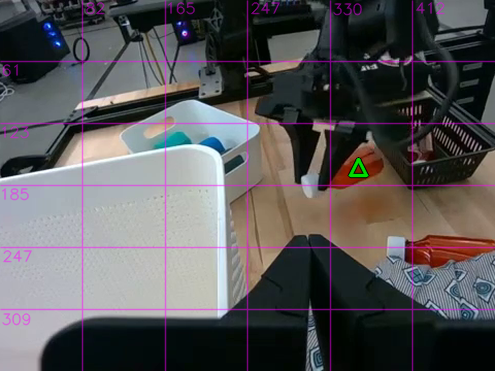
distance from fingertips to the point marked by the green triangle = 33.7 cm
